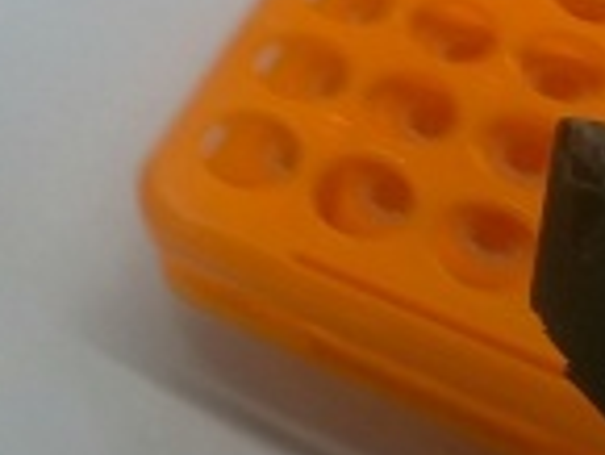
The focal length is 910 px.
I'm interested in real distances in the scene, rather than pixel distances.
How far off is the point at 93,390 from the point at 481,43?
108 millimetres

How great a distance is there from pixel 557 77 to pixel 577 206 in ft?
0.289

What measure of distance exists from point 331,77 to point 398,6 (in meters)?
0.022

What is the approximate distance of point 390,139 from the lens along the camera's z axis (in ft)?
0.560

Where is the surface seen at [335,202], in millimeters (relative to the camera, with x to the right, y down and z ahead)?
(5, -5, 165)

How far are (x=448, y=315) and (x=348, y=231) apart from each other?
0.074ft

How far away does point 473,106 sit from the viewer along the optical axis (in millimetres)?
175

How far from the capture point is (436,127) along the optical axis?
0.174 m

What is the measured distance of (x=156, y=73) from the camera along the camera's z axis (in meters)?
0.242

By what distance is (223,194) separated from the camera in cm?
16.2

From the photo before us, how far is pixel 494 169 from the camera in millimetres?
169

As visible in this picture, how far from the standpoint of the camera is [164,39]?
248mm

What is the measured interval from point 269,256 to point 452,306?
3.1cm

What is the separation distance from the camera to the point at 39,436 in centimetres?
18.7

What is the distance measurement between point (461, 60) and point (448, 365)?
0.063 meters

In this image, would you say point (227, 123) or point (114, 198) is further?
point (114, 198)

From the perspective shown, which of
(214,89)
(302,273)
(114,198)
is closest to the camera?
(302,273)

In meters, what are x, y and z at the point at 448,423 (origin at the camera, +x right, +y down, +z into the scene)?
(0.027, 0.037, 0.178)

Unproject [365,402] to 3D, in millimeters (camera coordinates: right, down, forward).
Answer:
(12, 37, 195)

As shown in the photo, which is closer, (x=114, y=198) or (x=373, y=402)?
(x=373, y=402)

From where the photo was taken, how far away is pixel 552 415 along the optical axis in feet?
0.498

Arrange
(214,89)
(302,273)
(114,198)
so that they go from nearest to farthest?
1. (302,273)
2. (214,89)
3. (114,198)
